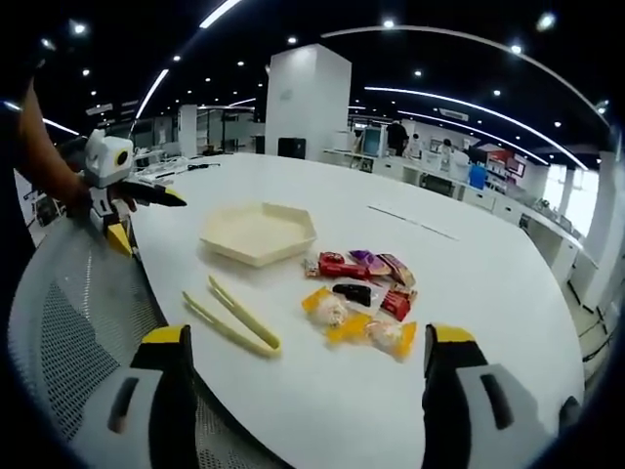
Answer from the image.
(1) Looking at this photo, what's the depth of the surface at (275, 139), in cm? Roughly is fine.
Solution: 316
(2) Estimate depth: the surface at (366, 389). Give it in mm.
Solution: 150
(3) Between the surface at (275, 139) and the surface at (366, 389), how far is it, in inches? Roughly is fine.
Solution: 140
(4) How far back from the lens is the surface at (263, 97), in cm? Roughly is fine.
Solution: 329
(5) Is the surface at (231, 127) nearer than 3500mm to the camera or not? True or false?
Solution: False
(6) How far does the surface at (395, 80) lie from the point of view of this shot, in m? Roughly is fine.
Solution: 3.44
